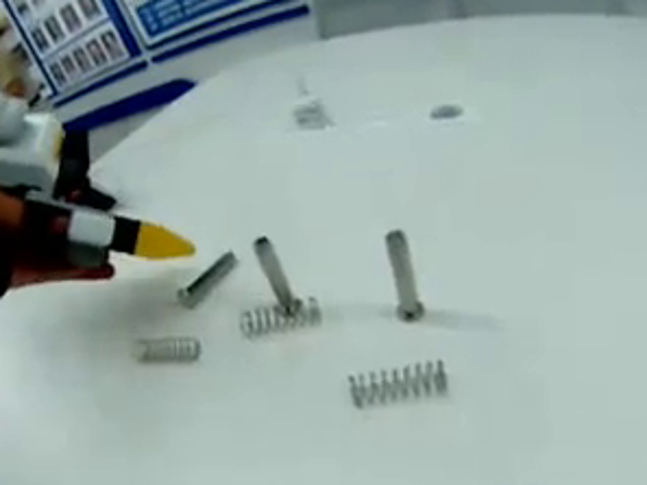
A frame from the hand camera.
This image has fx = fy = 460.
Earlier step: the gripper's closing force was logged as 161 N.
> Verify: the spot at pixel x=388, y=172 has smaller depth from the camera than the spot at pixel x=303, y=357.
No
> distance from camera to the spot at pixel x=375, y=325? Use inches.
10.8 inches
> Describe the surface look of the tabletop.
Plain, smooth white
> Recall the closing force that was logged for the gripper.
161 N
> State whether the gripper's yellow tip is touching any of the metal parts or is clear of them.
The yellow tip is clear of the metal parts.
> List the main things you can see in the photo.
Metal pins, coil springs, a white table, a yellow-tipped gripper and blue-and-white posters are in view.
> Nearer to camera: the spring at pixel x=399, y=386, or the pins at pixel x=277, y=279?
The spring
